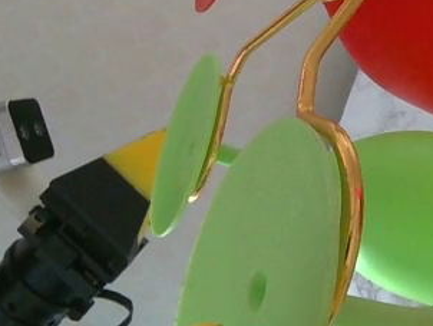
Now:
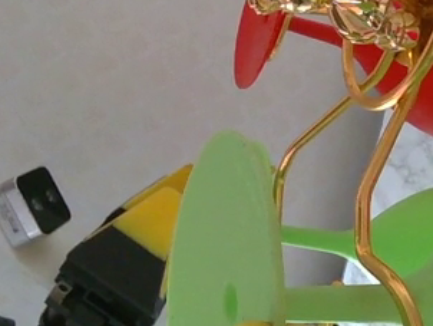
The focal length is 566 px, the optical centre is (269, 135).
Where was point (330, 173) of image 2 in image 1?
hidden
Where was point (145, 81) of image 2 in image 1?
[107, 40]
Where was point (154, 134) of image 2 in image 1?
[110, 96]
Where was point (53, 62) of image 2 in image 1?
[12, 8]
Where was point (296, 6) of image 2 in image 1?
out of view
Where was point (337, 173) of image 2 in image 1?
hidden
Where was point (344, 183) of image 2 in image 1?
hidden
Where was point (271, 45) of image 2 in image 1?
out of view
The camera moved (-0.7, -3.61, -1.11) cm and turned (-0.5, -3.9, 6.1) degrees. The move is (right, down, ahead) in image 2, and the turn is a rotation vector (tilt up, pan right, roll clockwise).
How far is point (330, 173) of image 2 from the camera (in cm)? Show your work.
In image 1: hidden, so can't triangulate
Estimated depth ≈ 85.4 cm
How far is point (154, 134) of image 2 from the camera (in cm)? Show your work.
In image 1: (110, 96)
Lens distortion: small
Without the rotation = (110, 96) rotated by (0.5, 3.9, -6.1) degrees = (147, 107)
Disparity in y = 107 − 134 = -27 px
Pixels from centre = 107 − 135 = -28 px
Depth = (focal length × move down − pixels from centre × move ahead) ÷ disparity = (566 × (-3.61) − (-28) × (-1.11)) ÷ (-27) = (-2043.26 − 31.08) ÷ (-27) = -2074.34 ÷ (-27) = 76.8 cm
